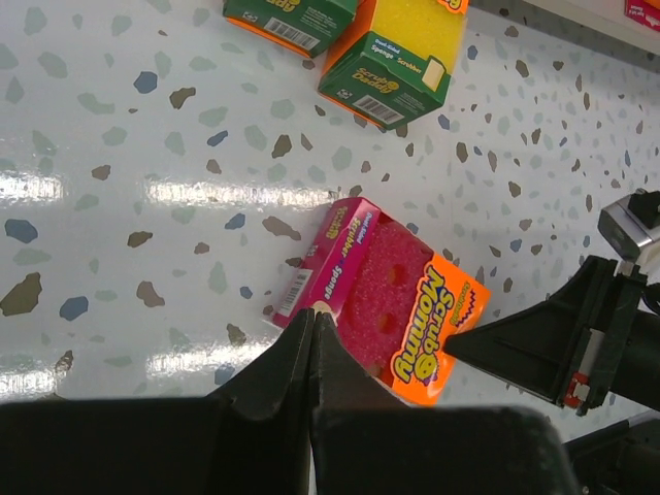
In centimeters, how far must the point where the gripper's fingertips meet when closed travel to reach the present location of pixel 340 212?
14.6

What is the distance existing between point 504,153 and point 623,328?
0.221 meters

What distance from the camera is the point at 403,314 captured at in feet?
0.947

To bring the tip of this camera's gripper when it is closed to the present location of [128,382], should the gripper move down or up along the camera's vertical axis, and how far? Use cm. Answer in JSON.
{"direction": "down", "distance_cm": 5.6}

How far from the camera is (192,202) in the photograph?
0.264 meters

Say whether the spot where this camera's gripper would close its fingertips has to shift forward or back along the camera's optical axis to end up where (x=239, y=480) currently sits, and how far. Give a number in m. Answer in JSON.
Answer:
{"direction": "back", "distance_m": 0.105}

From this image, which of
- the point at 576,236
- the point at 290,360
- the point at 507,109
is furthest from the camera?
the point at 576,236

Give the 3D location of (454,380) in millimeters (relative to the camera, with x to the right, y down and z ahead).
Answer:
(108, 118, 367)

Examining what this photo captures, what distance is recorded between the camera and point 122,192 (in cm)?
24.5

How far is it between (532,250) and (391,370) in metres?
0.231

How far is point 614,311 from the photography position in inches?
9.61

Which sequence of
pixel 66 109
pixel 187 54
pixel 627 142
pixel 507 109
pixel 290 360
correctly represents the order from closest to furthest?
pixel 290 360 < pixel 66 109 < pixel 187 54 < pixel 507 109 < pixel 627 142

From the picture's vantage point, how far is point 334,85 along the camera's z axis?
0.949 ft

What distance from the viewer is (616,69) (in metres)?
0.494

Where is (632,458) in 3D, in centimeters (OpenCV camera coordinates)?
(33.5, 23.5, 45.1)

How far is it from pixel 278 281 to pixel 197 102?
0.133m

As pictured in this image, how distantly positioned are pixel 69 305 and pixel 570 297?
1.029ft

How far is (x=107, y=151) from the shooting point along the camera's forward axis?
9.51 inches

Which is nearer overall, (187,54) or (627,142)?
(187,54)

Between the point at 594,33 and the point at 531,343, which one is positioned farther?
the point at 594,33

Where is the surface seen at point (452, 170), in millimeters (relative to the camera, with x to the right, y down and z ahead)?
(106, -74, 368)

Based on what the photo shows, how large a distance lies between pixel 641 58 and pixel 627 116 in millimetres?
87

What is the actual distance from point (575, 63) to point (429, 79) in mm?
301

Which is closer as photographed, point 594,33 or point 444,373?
point 444,373

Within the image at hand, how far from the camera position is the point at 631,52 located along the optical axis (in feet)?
1.675

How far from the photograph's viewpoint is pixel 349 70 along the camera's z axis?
267 millimetres

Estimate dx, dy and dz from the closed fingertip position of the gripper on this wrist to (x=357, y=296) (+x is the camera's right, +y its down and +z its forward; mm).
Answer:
(22, 6, 124)
